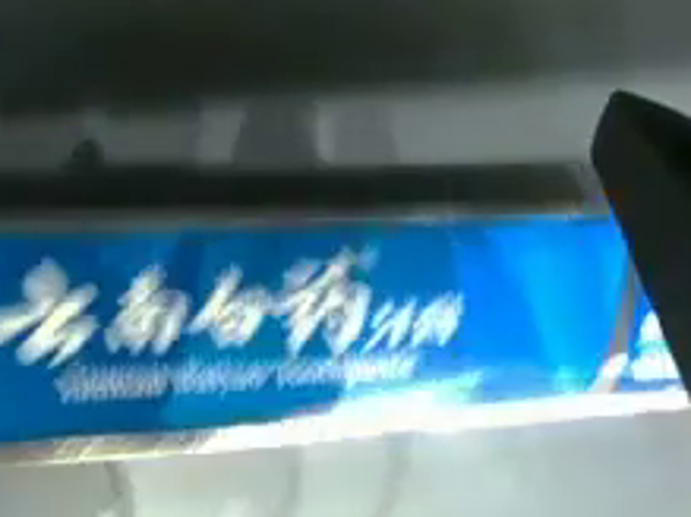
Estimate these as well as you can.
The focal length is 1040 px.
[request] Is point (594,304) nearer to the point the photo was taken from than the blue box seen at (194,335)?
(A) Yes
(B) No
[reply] (B) No
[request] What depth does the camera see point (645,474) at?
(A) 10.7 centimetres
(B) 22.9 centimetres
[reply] (B) 22.9 centimetres
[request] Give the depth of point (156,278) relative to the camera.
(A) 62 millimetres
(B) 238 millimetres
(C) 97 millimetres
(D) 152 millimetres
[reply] (D) 152 millimetres
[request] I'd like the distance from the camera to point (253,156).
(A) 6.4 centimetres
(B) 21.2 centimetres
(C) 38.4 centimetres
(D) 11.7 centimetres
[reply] (B) 21.2 centimetres
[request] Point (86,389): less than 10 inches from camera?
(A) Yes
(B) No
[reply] (A) Yes
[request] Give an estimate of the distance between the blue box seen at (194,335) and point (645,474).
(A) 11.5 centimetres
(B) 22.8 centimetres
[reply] (A) 11.5 centimetres
